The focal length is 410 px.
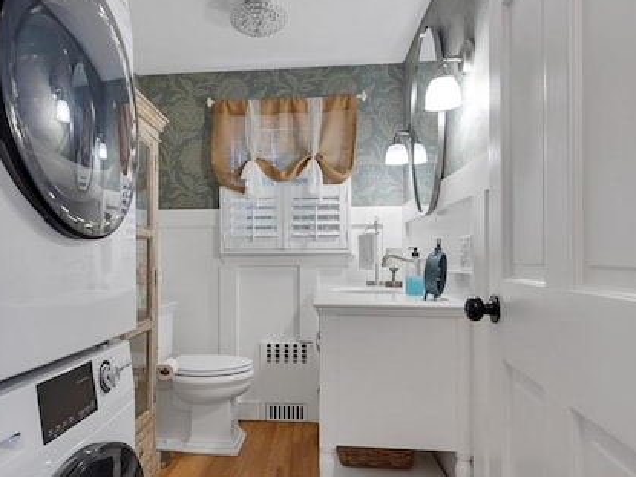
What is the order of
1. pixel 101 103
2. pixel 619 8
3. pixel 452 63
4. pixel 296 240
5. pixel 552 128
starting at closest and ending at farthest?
1. pixel 619 8
2. pixel 552 128
3. pixel 101 103
4. pixel 452 63
5. pixel 296 240

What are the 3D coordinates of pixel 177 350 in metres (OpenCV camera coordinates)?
(-0.97, 0.77, 2.66)

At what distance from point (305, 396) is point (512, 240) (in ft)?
6.87

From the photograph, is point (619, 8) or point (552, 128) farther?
point (552, 128)

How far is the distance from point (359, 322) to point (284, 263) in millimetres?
1365

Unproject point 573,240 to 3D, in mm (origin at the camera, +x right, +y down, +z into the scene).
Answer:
(345, 5, 597)

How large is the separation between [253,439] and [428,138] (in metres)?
1.91

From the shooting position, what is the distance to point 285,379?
2.62 m

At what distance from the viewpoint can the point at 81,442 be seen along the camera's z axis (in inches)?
26.8

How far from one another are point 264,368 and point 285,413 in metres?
0.32

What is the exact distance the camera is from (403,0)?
2.21 m

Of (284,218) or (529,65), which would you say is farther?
(284,218)

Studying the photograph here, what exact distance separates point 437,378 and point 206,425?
4.55ft

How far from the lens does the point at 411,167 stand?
242 centimetres

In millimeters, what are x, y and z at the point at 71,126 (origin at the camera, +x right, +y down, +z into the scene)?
(-431, -193, 686)

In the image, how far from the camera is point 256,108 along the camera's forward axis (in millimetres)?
2765

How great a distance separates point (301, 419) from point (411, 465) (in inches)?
40.0

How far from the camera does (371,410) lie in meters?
1.37

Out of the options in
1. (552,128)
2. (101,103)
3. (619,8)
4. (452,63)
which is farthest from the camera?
(452,63)

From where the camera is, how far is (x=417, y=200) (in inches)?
89.3

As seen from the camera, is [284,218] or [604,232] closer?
[604,232]

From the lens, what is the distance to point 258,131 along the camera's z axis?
2.75m

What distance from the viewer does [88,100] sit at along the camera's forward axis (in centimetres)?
75
